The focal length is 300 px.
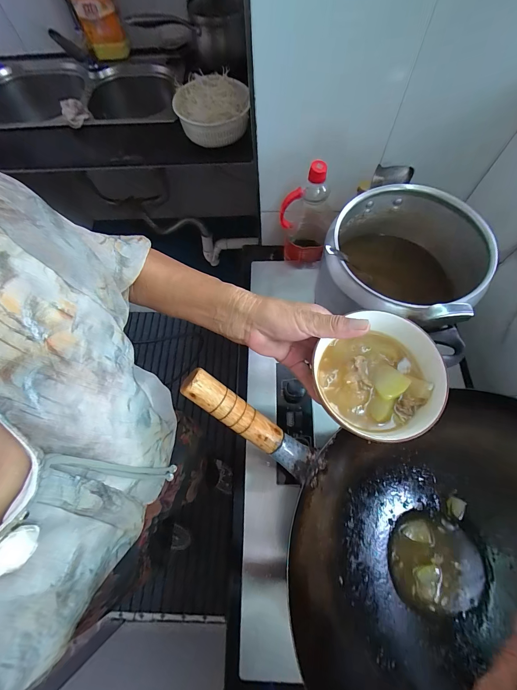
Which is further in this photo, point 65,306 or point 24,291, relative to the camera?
point 65,306

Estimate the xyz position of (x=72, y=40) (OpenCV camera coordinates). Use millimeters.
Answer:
(-653, -1070, 1039)

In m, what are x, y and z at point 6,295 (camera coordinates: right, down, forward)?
(-0.162, -0.032, 0.191)

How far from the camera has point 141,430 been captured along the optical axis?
1.041 feet

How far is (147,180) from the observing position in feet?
4.618

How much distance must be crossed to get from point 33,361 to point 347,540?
432 mm

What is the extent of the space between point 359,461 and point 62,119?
129.6 cm

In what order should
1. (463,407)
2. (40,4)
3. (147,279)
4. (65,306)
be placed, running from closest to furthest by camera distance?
(65,306) < (147,279) < (463,407) < (40,4)

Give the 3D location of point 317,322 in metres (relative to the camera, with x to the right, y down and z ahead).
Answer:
(0.057, -0.021, 0.285)

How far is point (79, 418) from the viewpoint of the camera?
238 millimetres

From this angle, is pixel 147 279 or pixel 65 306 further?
pixel 147 279

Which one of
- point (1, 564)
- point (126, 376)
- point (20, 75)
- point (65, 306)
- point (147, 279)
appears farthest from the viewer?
point (20, 75)

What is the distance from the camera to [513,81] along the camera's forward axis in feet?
2.342

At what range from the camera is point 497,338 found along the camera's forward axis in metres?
0.580

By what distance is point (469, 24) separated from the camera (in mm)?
576

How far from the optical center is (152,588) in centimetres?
109.2

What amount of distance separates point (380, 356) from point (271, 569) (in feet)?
2.275

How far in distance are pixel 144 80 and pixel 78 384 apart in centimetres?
148.2

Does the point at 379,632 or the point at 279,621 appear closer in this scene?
the point at 379,632

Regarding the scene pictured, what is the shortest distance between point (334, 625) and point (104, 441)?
0.350 meters

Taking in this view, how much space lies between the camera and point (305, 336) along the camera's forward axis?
293 mm

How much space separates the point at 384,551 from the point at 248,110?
99.5 centimetres

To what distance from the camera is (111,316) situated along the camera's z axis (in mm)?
278
